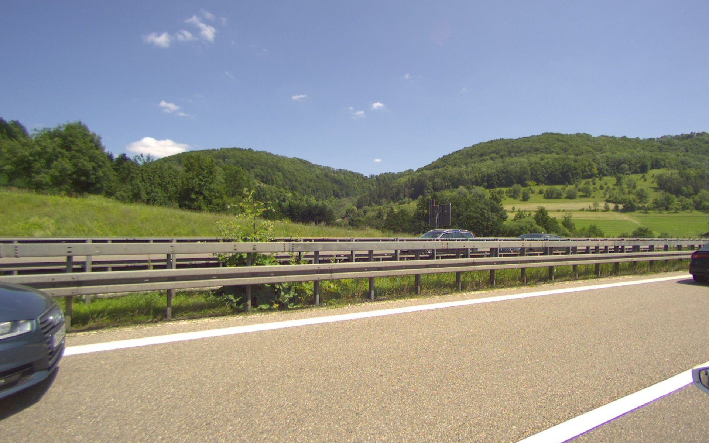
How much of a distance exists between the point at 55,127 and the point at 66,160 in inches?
184

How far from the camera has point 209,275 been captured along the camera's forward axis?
19.9 ft

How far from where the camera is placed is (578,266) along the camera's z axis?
43.4ft

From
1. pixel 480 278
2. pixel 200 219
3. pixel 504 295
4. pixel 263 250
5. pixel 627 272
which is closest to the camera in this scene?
pixel 263 250

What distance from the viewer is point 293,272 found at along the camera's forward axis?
6.86 meters

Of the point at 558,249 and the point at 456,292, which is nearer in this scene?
the point at 456,292

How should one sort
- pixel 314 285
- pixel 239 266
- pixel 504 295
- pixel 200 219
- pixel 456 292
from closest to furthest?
pixel 239 266
pixel 314 285
pixel 504 295
pixel 456 292
pixel 200 219

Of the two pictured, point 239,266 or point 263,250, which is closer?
point 239,266

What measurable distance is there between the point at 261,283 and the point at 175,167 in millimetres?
55311

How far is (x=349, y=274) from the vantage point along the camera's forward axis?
24.1ft

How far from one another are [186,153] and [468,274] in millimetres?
58823

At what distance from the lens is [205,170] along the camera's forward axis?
5913cm

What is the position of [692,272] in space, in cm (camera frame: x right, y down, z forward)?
(965, 133, 1046)

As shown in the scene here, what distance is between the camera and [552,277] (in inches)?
452

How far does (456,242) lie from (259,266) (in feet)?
16.7

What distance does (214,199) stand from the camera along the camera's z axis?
190ft

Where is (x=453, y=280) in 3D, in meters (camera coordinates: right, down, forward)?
(2.54, 1.41, 9.56)

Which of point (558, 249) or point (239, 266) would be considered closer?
point (239, 266)

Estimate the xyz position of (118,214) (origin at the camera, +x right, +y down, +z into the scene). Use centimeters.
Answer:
(-1681, -68, 2565)

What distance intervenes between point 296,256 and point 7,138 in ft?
179

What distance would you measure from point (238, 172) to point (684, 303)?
7014cm

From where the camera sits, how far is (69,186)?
43943mm

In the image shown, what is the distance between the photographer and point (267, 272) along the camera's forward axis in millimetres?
6591
